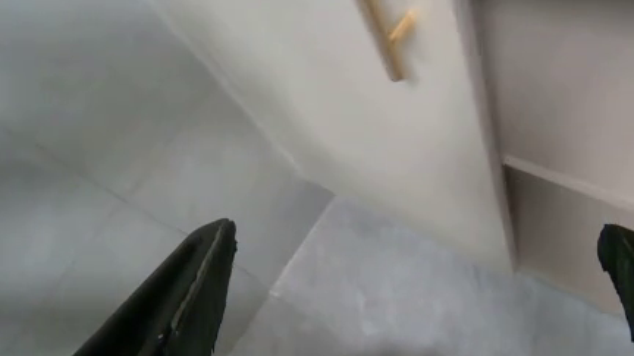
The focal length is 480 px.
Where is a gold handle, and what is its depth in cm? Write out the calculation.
Location: (389, 35)
Edge pixels: (373, 34), (413, 17)
Apparent size = sqrt((413 - 373)^2 + (34 - 17)^2) = 43 px
Physical size ≈ 2.6 cm
Depth = focal length * physical size / apparent size = 480 * 2.6 / 43 = 29.0 cm
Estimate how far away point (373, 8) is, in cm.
28.0
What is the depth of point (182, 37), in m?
0.572
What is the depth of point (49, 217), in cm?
56.5
